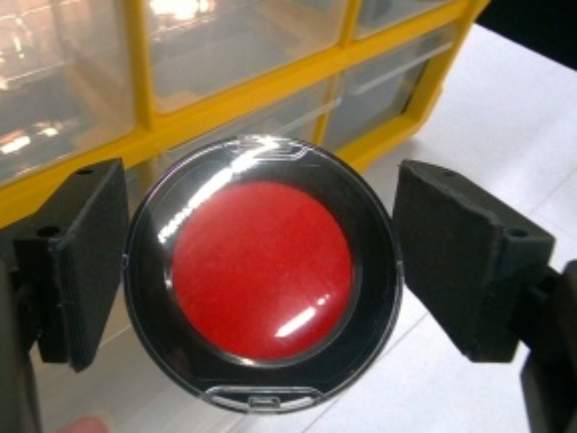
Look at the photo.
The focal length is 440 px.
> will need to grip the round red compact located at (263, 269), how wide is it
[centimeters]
About 5.6 cm across.
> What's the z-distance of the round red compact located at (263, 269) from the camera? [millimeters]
Its depth is about 89 mm.
